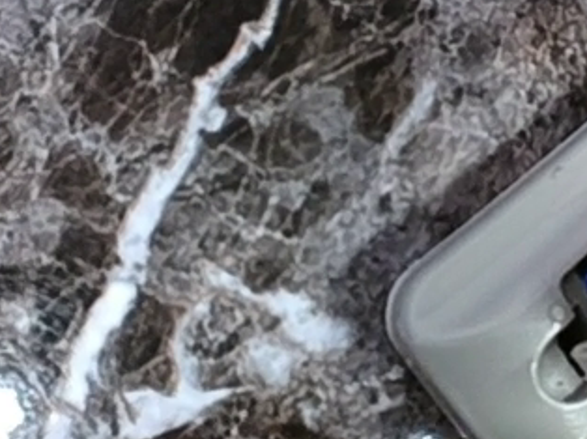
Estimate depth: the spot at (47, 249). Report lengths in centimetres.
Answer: Maybe 10.6 centimetres.
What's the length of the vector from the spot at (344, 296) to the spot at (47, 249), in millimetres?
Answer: It's about 52 millimetres.
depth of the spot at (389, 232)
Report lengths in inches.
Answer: I'd estimate 4.4 inches.
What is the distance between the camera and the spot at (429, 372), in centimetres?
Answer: The spot at (429, 372) sits about 9.4 centimetres away.
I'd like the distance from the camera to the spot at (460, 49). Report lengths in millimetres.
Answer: It's 116 millimetres away.
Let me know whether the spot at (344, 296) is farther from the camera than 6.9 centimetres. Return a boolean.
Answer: true
